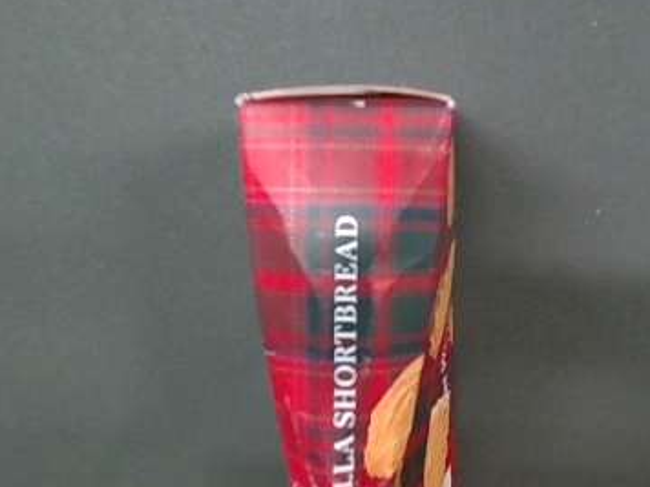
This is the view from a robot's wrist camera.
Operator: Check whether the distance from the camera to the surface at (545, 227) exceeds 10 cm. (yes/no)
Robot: yes
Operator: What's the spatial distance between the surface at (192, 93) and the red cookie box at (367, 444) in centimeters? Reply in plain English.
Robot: From the surface at (192, 93) to the red cookie box at (367, 444) it is 14.2 cm.
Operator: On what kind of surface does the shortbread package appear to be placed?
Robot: The package appears to be placed on a plain, dark grey surface.
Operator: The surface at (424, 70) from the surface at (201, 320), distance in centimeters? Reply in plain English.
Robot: Going straight from the surface at (424, 70) to the surface at (201, 320) covers 11.0 cm.
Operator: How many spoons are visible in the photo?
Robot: There are none.
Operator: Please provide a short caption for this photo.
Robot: A red tartan shortbread box is shown against a plain dark grey background.
